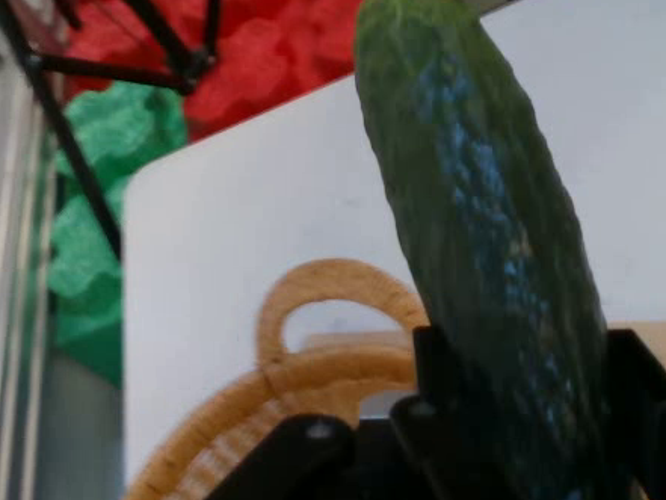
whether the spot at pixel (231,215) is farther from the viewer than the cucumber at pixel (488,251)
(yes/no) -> yes
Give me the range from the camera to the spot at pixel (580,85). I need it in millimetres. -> 646 millimetres, roughly.
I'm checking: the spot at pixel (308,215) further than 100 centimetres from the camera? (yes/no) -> no
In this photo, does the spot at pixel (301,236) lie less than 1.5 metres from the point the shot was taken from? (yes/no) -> yes
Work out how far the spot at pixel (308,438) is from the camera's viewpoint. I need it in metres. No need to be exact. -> Somewhere near 0.13 metres.
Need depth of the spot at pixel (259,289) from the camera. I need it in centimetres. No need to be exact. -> Close to 67 centimetres.
